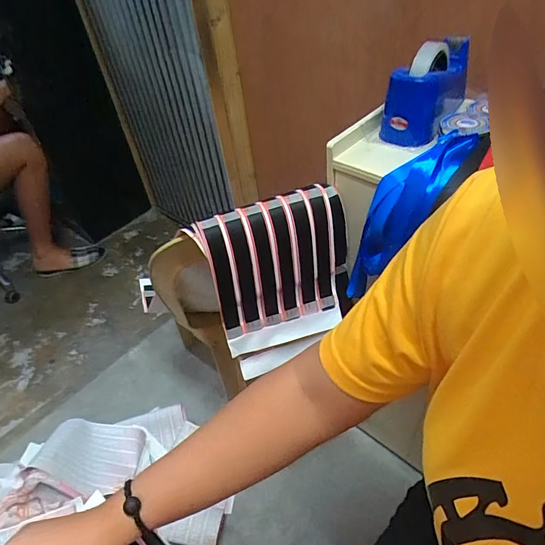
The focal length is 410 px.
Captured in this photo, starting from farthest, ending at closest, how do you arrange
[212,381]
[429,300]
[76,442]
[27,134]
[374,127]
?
[27,134], [212,381], [76,442], [374,127], [429,300]

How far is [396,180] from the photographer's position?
59.0cm

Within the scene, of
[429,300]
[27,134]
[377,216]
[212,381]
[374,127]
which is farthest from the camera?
[27,134]

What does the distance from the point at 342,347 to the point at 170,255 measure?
0.399m

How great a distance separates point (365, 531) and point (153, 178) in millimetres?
2012

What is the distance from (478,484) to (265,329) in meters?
0.474

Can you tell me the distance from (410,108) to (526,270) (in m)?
0.477

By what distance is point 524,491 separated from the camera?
244mm

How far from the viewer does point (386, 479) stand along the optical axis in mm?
1037

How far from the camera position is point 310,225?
67.7 cm

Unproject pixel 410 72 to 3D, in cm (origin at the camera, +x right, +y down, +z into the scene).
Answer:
(21.8, -31.6, 64.9)

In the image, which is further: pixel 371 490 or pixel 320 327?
pixel 371 490

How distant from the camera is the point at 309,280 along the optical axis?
2.362ft

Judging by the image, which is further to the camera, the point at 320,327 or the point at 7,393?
the point at 7,393

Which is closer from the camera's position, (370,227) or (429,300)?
(429,300)

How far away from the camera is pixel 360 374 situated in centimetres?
35.1

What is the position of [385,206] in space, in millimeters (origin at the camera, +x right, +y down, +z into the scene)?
(164, -95, 596)

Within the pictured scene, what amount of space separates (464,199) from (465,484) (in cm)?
19.0

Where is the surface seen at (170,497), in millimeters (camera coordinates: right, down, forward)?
(-91, 201, 368)

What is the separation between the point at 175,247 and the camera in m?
0.663

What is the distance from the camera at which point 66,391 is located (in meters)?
1.406

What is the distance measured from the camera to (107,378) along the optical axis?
1.312m

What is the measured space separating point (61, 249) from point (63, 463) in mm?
1099
